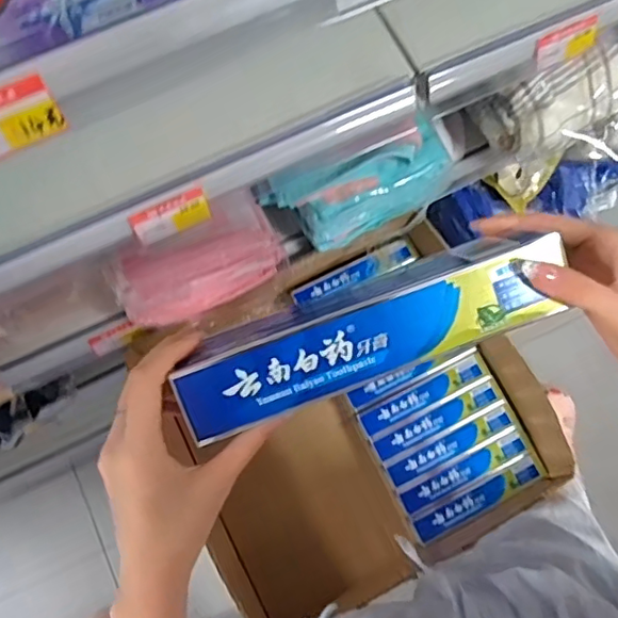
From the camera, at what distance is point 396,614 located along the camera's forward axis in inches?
17.47

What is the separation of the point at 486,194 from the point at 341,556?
2.252ft

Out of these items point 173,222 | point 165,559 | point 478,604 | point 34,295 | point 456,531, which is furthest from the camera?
point 456,531

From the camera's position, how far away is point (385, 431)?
777mm

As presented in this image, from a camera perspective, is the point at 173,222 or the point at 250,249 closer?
the point at 173,222

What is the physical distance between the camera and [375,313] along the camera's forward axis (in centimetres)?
33.5

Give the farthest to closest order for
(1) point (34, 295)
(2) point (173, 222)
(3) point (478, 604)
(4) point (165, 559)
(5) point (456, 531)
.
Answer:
(5) point (456, 531), (1) point (34, 295), (2) point (173, 222), (3) point (478, 604), (4) point (165, 559)

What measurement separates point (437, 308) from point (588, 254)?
0.379 feet

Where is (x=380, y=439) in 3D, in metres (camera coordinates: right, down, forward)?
(0.092, 0.167, 0.774)

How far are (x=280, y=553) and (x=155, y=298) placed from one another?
36.7 centimetres

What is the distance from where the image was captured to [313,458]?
801mm

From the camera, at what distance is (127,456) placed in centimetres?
31.6

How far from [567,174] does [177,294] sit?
2.783 ft

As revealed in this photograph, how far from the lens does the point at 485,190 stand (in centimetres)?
111.3

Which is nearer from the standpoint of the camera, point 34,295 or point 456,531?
point 34,295

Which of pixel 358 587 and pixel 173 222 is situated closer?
pixel 173 222

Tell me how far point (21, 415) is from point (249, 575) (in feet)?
1.271

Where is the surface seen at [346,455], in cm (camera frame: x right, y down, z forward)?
(5.0, 19.5, 80.7)

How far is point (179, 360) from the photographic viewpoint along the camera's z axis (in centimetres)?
34.0

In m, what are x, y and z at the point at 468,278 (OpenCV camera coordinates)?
(0.089, -0.017, 0.337)

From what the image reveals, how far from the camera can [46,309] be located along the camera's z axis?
67.1cm

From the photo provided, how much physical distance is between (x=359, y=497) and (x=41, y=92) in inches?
24.62

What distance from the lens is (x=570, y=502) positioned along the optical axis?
69.4 cm
